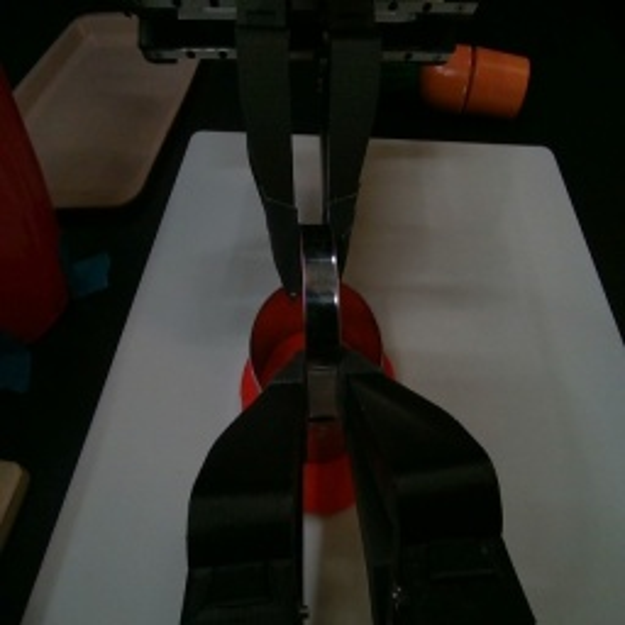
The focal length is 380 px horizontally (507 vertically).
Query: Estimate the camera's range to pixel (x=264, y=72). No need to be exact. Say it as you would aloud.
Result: six inches
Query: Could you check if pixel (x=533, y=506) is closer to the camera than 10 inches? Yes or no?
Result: yes
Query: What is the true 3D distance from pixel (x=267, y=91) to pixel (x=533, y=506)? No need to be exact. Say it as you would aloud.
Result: seven inches
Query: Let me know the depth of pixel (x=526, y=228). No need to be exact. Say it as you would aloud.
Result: nine inches
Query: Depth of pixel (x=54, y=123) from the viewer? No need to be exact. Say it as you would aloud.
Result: eleven inches
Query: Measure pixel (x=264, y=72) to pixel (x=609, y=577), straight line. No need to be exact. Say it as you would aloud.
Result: eight inches
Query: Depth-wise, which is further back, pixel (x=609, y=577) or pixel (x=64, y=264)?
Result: pixel (x=64, y=264)
